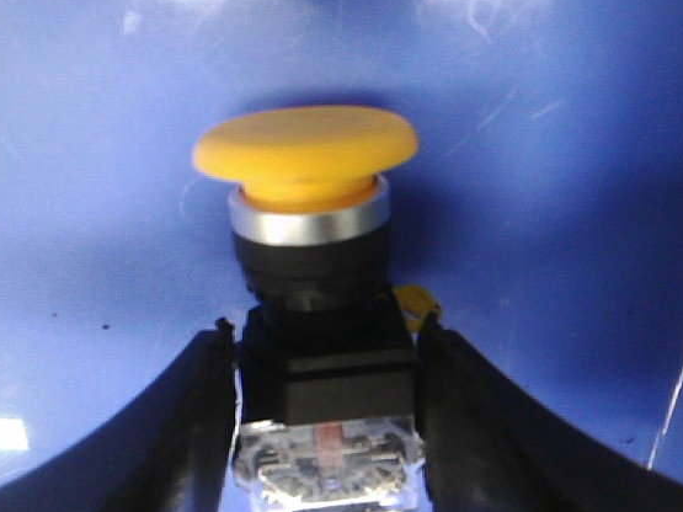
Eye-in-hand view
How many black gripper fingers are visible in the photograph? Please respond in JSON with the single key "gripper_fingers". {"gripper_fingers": 2}
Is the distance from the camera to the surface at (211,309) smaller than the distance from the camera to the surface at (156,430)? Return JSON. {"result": false}
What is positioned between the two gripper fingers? A black object with a transparent lower part is positioned between the two gripper fingers.
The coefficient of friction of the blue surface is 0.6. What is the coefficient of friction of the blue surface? The coefficient of friction of the blue surface is 0.6.
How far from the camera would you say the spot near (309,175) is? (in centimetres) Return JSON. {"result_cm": 9.9}
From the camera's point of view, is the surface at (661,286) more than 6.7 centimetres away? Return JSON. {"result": true}
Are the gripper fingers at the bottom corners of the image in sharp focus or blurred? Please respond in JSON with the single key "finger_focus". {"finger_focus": "blurred"}
